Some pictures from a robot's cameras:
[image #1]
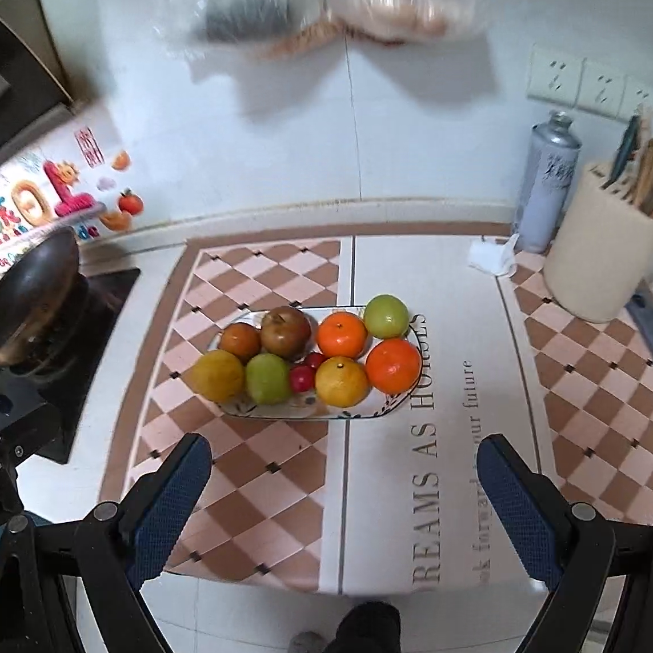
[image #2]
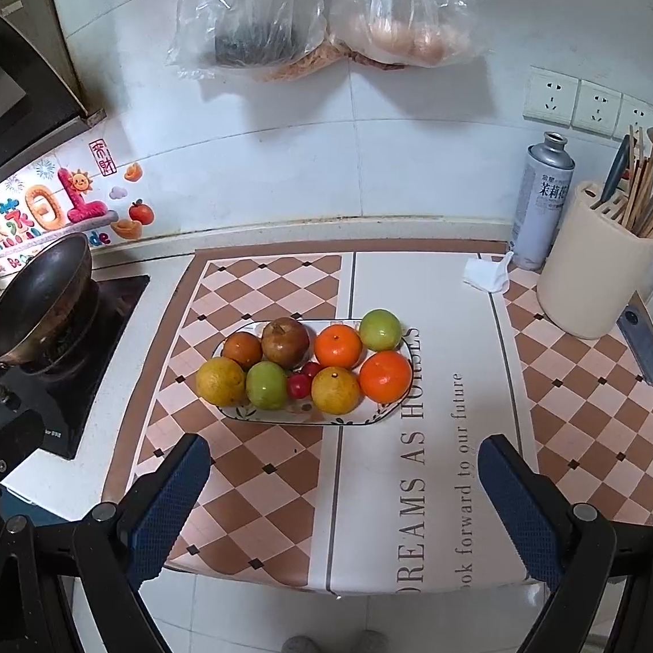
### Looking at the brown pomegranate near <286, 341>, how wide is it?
about 6.4 cm

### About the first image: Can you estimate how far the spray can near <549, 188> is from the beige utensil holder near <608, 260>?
about 14.9 cm

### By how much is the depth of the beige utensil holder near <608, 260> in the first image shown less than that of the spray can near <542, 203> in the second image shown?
9.4 cm

